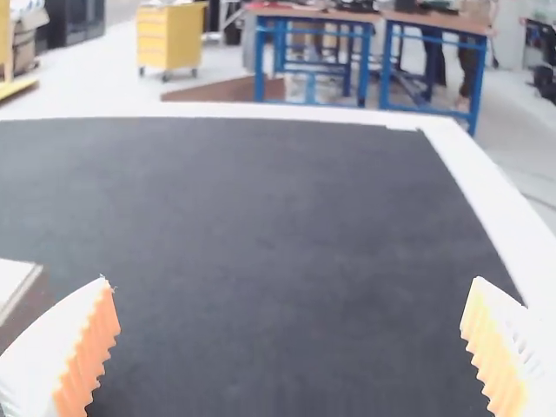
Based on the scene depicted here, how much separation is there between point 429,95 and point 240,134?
141.83 inches

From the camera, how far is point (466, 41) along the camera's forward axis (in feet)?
9.29

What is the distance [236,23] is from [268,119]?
5.89m

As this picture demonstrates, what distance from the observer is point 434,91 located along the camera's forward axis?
4361 millimetres

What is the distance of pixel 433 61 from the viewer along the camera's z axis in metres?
4.06

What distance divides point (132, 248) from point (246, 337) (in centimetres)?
18.7

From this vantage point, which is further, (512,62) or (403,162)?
(512,62)

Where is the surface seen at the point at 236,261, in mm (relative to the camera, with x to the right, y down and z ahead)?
(-49, 44, 490)

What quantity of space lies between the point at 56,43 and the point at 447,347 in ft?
24.27

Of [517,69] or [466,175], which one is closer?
[466,175]

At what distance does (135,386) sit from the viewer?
0.33 meters

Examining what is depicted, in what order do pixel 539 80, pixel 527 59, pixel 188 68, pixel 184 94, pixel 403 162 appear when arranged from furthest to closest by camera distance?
pixel 527 59, pixel 539 80, pixel 188 68, pixel 184 94, pixel 403 162

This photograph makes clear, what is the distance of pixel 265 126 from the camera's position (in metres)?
0.91

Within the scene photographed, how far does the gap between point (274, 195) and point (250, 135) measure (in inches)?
10.15

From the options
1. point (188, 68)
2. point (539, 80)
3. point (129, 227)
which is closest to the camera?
point (129, 227)

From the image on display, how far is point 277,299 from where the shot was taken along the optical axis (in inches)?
17.21

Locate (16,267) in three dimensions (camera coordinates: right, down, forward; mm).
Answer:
(-199, 36, 300)

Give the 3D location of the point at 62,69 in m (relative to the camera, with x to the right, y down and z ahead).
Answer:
(-2.867, -1.941, 5.284)

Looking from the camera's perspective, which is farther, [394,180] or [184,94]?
[184,94]

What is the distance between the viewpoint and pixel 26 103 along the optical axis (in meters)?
3.97

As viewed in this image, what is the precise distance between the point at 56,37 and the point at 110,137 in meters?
6.69

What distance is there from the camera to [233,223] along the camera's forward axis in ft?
1.85

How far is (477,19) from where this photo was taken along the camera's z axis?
2.63m
